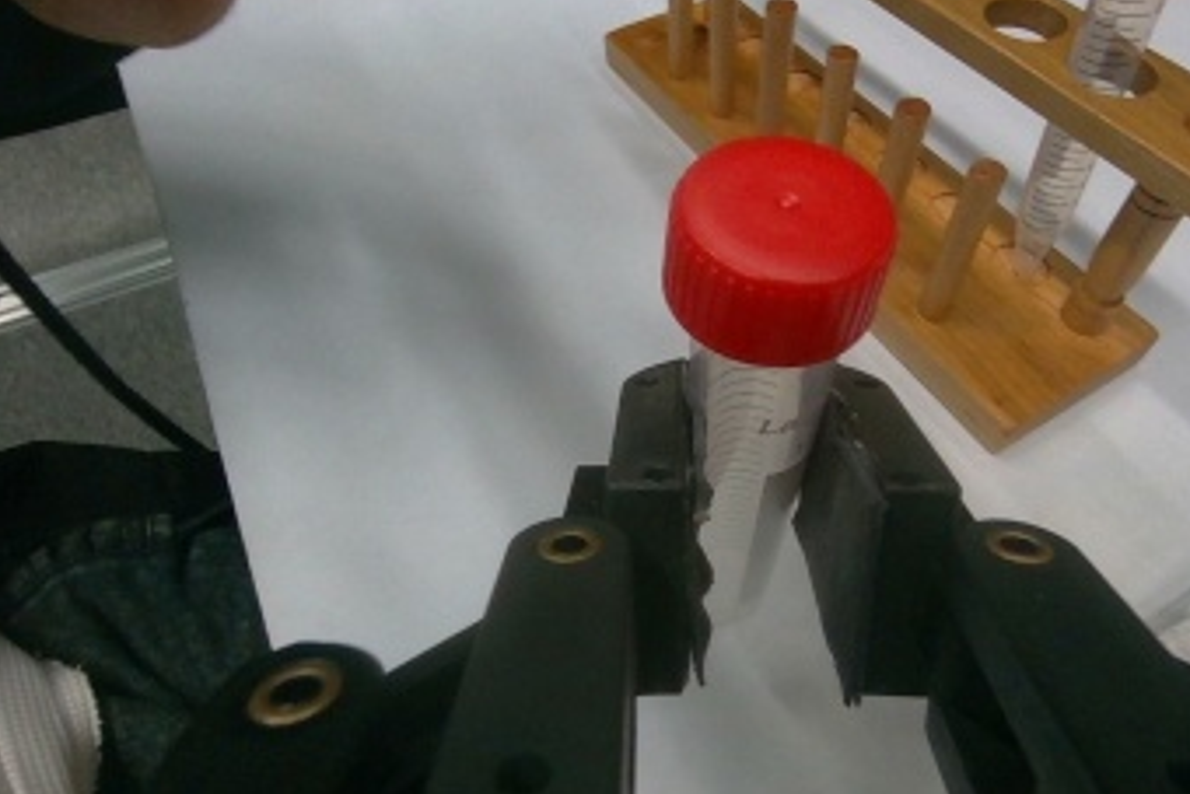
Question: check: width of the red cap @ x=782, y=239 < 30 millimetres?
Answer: Yes.

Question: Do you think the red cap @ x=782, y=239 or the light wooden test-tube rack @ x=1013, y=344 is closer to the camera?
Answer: The red cap.

